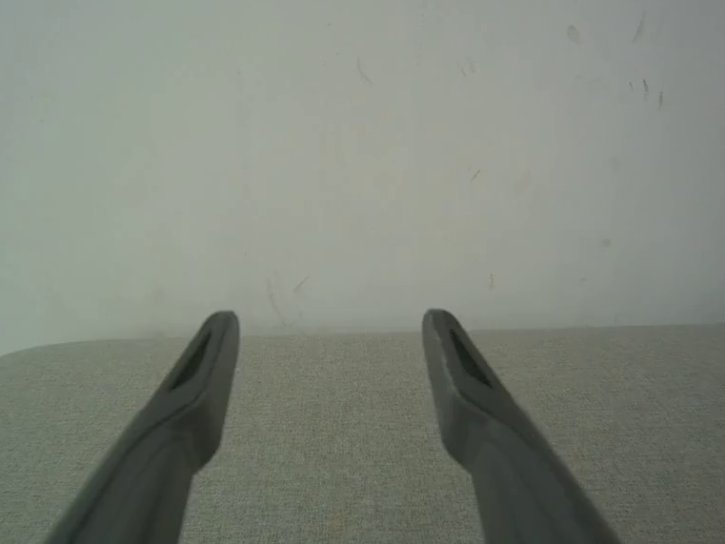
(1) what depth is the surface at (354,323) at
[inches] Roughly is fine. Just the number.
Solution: 23
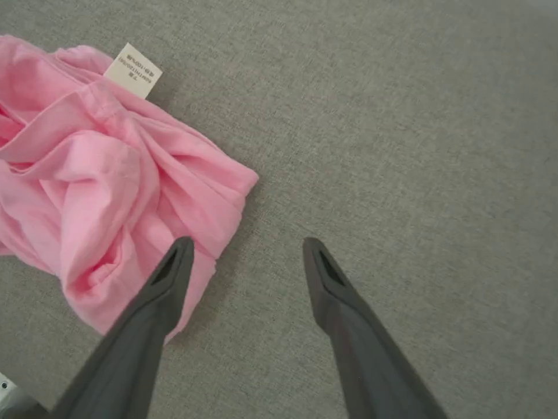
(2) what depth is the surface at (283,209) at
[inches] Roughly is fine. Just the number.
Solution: 8
